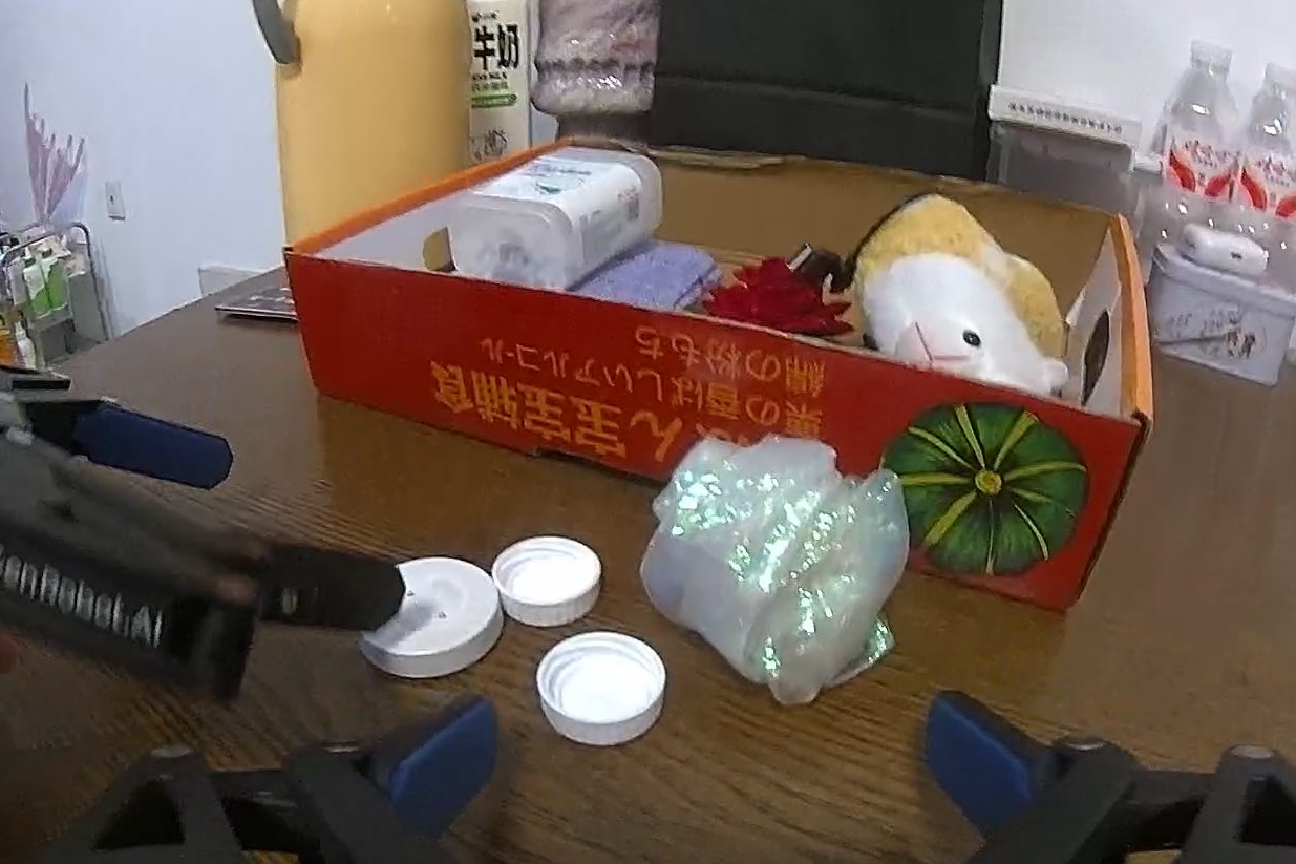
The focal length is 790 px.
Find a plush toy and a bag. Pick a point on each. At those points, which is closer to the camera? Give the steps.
Plush toy: at (960, 300), depth ≈ 24.9 cm
Bag: at (777, 552), depth ≈ 16.7 cm
Comparison: 16.7 < 24.9
Closer: bag
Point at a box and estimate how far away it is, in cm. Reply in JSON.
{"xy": [614, 405], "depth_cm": 24.9}
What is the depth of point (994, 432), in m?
0.196
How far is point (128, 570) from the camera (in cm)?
9.4
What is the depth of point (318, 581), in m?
0.148
